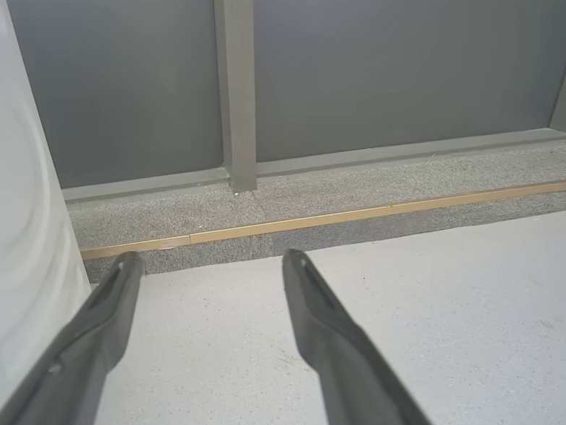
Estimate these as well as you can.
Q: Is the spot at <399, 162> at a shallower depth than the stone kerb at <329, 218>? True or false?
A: False
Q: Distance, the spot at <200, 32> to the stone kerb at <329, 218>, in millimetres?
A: 718 millimetres
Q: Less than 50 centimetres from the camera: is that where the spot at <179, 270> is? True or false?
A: False
